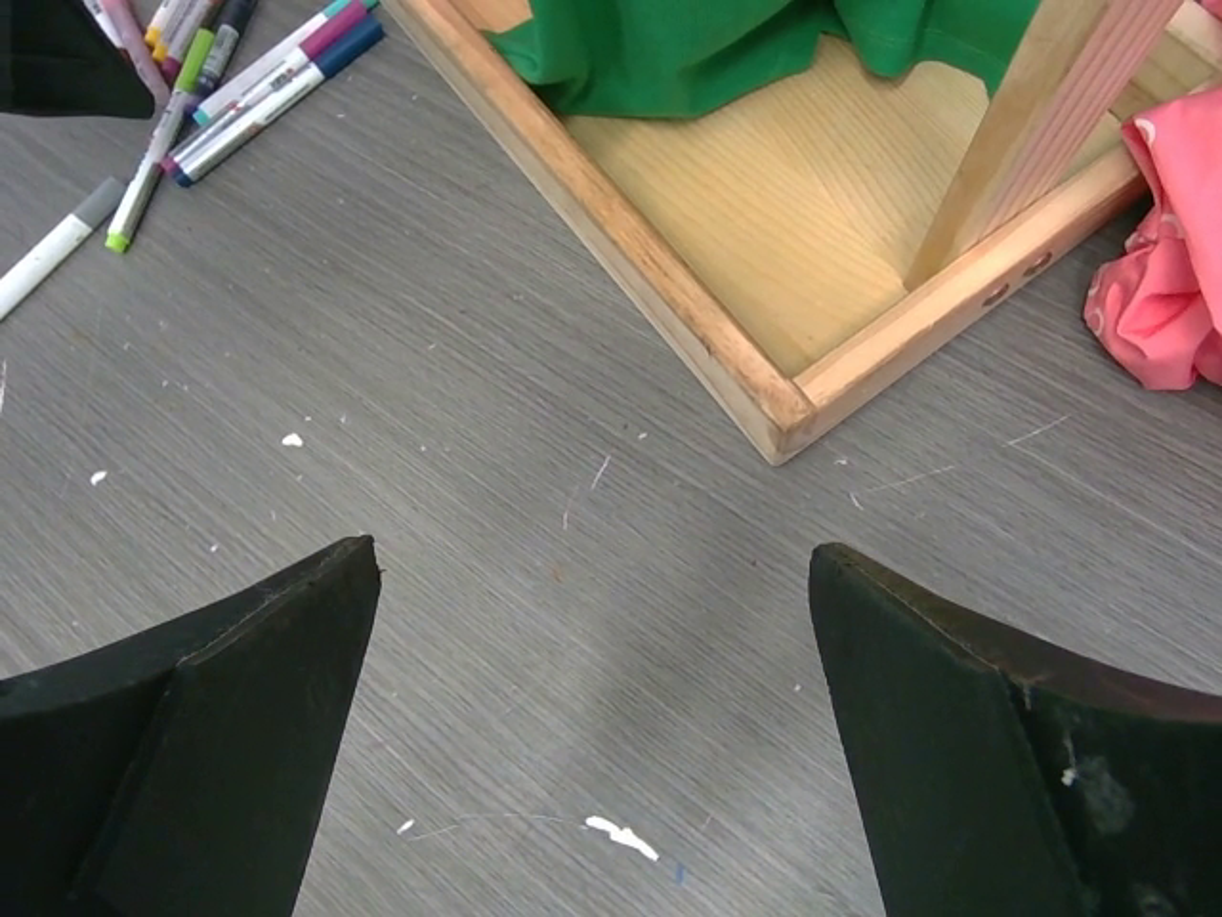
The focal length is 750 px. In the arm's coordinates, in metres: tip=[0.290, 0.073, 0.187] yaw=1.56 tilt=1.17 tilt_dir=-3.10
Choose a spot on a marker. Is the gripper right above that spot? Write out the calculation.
Marker: pixel (100, 205)
Spot straight below the gripper: (646, 628)
Offset right in the image: about -0.301 m
Offset up in the image: about 0.233 m
Image right, in the arm's axes = (cos(yaw), sin(yaw)) = (cos(1.56), sin(1.56)) = (0.011, 1.000)
Image up, in the arm's axes = (-sin(yaw), cos(yaw)) = (-1.000, 0.011)
Move = offset right * image right + offset up * image up = -0.301 * (0.011, 1.000) + 0.233 * (-1.000, 0.011) = (-0.236, -0.298) m
Goal = tip + move = (0.290, 0.073) + (-0.236, -0.298) = (0.054, -0.225) m
Length of the move = sqrt((-0.236)^2 + (-0.298)^2) = 0.380 m
Lined up (within 0.02 m)? 0.380 >= 0.02, so no
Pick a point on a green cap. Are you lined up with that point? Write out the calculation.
Green cap: pixel (205, 37)
Spot straight below the gripper: (646, 628)
Offset right in the image: about -0.245 m
Offset up in the image: about 0.329 m
Image right, in the arm's axes = (cos(yaw), sin(yaw)) = (cos(1.56), sin(1.56)) = (0.011, 1.000)
Image up, in the arm's axes = (-sin(yaw), cos(yaw)) = (-1.000, 0.011)
Move = offset right * image right + offset up * image up = -0.245 * (0.011, 1.000) + 0.329 * (-1.000, 0.011) = (-0.332, -0.241) m
Goal = tip + move = (0.290, 0.073) + (-0.332, -0.241) = (-0.042, -0.168) m
Length of the move = sqrt((-0.332)^2 + (-0.241)^2) = 0.410 m
Lined up (within 0.02 m)? 0.410 >= 0.02, so no
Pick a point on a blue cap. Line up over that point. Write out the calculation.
Blue cap: pixel (367, 33)
Spot straight below the gripper: (646, 628)
Offset right in the image: about -0.146 m
Offset up in the image: about 0.318 m
Image right, in the arm's axes = (cos(yaw), sin(yaw)) = (cos(1.56), sin(1.56)) = (0.011, 1.000)
Image up, in the arm's axes = (-sin(yaw), cos(yaw)) = (-1.000, 0.011)
Move = offset right * image right + offset up * image up = -0.146 * (0.011, 1.000) + 0.318 * (-1.000, 0.011) = (-0.320, -0.143) m
Goal = tip + move = (0.290, 0.073) + (-0.320, -0.143) = (-0.030, -0.070) m
Length of the move = sqrt((-0.320)^2 + (-0.143)^2) = 0.350 m
Lined up already (within 0.02 m)? 0.350 >= 0.02, so no
